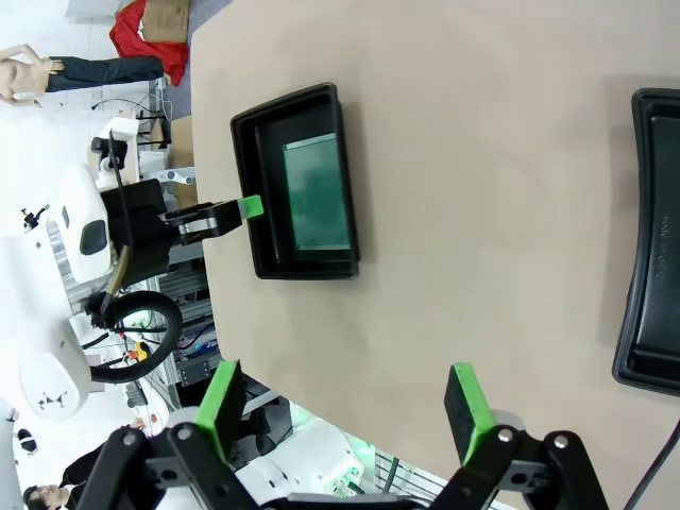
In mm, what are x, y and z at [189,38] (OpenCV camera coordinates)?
(-1076, -1612, 2231)

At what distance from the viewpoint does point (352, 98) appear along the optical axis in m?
0.345

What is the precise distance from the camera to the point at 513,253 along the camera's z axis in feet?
0.889

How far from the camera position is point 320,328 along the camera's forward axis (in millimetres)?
452

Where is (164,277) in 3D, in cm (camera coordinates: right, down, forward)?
(-102.9, 7.9, 206.1)

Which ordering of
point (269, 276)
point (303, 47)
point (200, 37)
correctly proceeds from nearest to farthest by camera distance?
point (303, 47) → point (269, 276) → point (200, 37)

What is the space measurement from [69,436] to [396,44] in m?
3.325

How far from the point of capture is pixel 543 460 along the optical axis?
0.083m

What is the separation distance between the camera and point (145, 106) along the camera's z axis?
2721mm

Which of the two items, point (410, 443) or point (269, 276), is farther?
point (269, 276)

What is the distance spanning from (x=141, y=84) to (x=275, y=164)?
3.085 meters

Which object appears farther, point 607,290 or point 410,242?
point 410,242

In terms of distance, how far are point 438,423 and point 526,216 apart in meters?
0.223

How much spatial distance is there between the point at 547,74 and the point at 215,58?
47.1 centimetres

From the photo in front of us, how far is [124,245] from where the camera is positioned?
267 millimetres

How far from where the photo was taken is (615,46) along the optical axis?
0.176 meters

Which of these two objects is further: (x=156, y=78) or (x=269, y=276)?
(x=156, y=78)

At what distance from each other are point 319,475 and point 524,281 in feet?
1.769

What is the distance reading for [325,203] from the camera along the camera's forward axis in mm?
395

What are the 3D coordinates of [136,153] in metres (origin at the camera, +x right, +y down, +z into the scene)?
(-0.799, -0.435, 1.300)

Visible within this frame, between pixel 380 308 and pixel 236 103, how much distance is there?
1.110ft

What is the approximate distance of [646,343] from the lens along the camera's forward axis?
0.203m

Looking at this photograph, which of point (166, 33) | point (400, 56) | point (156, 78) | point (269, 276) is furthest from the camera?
point (156, 78)
